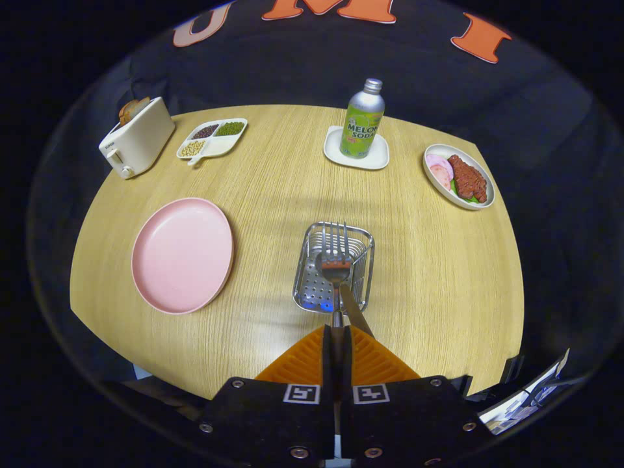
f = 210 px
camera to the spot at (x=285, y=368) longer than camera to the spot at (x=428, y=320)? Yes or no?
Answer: no
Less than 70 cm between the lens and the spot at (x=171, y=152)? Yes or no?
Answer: yes
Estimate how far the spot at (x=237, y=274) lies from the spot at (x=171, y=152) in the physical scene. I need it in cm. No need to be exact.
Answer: 42
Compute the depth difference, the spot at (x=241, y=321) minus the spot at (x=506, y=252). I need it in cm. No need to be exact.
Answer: -4
